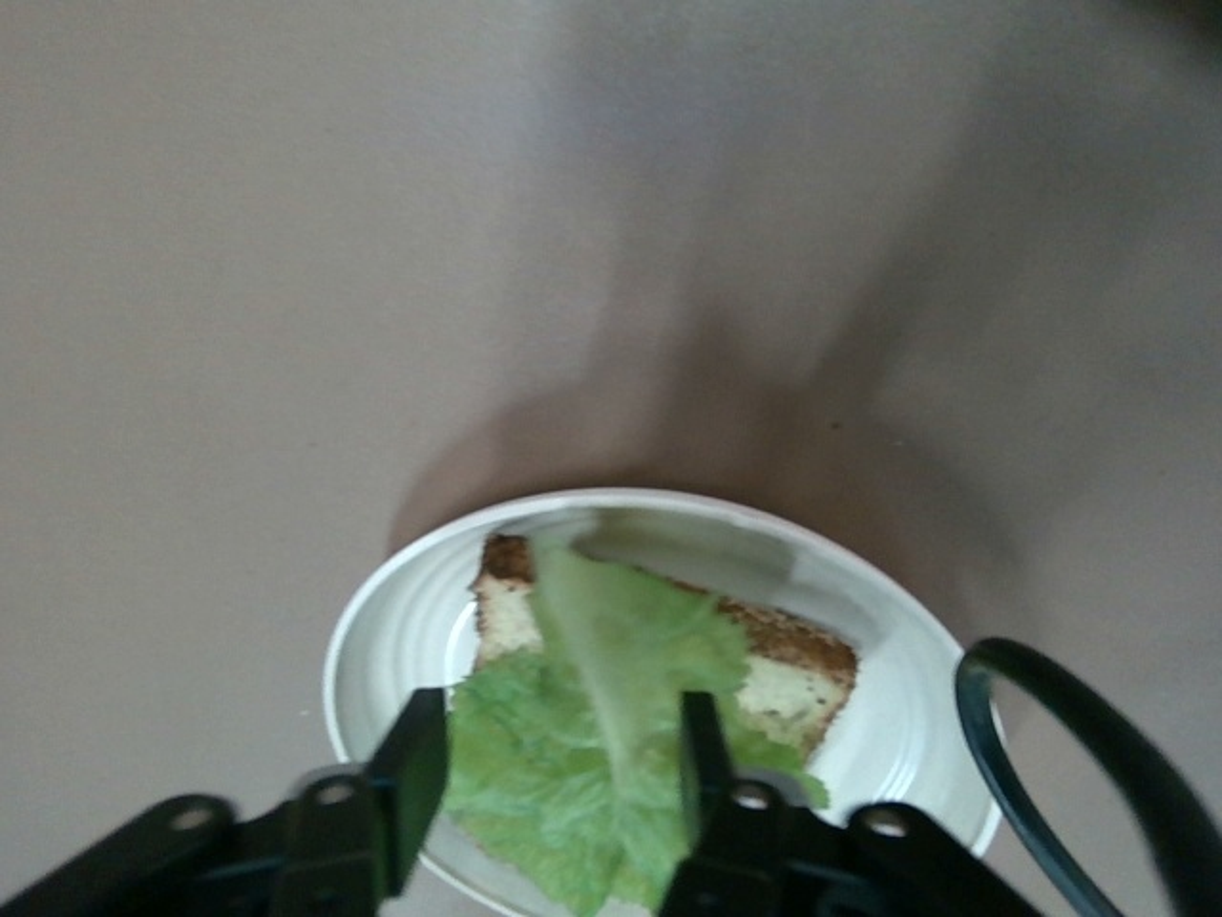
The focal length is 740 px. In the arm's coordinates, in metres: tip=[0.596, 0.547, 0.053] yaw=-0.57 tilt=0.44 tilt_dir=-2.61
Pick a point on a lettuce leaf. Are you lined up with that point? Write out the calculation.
Lettuce leaf: pixel (566, 730)
Spot straight below the gripper: (589, 660)
Offset right in the picture ≈ -0.005 m
Offset up in the picture ≈ -0.020 m
Picture right, in the arm's axes = (cos(yaw), sin(yaw)) = (cos(-0.57), sin(-0.57)) = (0.842, -0.540)
Picture up, in the arm's axes = (-sin(yaw), cos(yaw)) = (0.540, 0.842)
Move = offset right · picture right + offset up · picture up = -0.005 · (0.842, -0.540) + (-0.020) · (0.540, 0.842) = (-0.015, -0.014) m
Target = tip + move = (0.596, 0.547) + (-0.015, -0.014) = (0.581, 0.533) m
Distance to move = √((-0.015)² + (-0.014)²) = 0.021 m
Lined up (within 0.02 m)? 0.021 ≥ 0.02, so no
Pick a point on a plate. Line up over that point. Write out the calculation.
Plate: pixel (405, 631)
Spot straight below the gripper: (589, 660)
Offset right in the picture ≈ -0.061 m
Offset up in the picture ≈ -0.018 m (measured in the arm's xy plane; from this camera angle, the point appears above the landing spot)
Picture right, in the arm's axes = (cos(yaw), sin(yaw)) = (cos(-0.57), sin(-0.57)) = (0.842, -0.540)
Picture up, in the arm's axes = (-sin(yaw), cos(yaw)) = (0.540, 0.842)
Move = offset right · picture right + offset up · picture up = -0.061 · (0.842, -0.540) + (-0.018) · (0.540, 0.842) = (-0.061, 0.018) m
Target = tip + move = (0.596, 0.547) + (-0.061, 0.018) = (0.535, 0.565) m
Distance to move = √((-0.061)² + 0.018²) = 0.064 m
Lined up before the move (within 0.02 m)? 0.064 ≥ 0.02, so no
